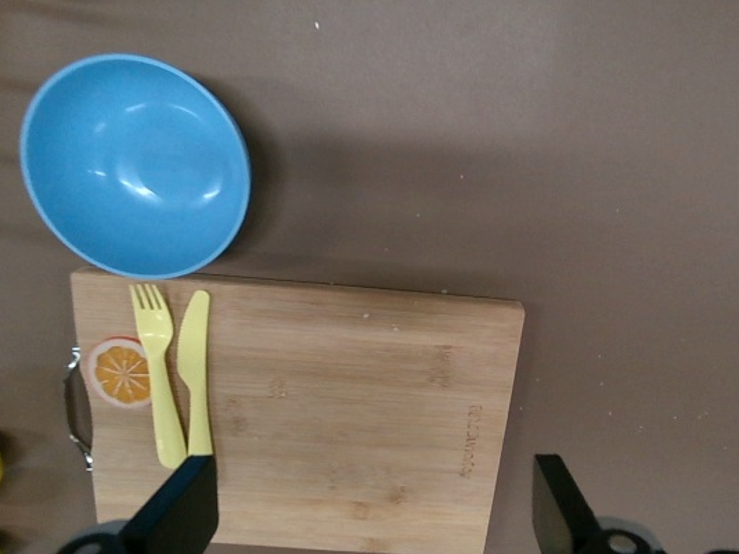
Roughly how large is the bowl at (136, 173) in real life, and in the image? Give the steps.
Physical span ≈ 13.0 cm
Edge pixels: (61, 239), (208, 93)
Span in pixels = sqrt((208 - 61)^2 + (239 - 93)^2) = 207 px
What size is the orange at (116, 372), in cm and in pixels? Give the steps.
Physical span ≈ 4.6 cm
Edge pixels: (86, 372), (147, 372)
Span in pixels = 147 - 86 = 61 px
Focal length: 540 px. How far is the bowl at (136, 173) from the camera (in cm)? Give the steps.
Depth = focal length * physical span / span in pixels = 540 * 13.0 / 207 = 33.9 cm
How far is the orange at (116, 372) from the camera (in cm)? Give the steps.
Depth = focal length * physical span / span in pixels = 540 * 4.6 / 61 = 40.7 cm
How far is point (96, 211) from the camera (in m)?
0.345
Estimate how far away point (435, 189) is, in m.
0.379
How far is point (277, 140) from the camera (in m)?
0.366
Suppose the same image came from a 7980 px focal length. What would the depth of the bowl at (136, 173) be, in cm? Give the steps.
Depth = focal length * physical span / span in pixels = 7980 * 13.0 / 207 = 501.2 cm
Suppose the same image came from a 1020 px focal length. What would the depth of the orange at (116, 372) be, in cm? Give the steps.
Depth = focal length * physical span / span in pixels = 1020 * 4.6 / 61 = 76.9 cm
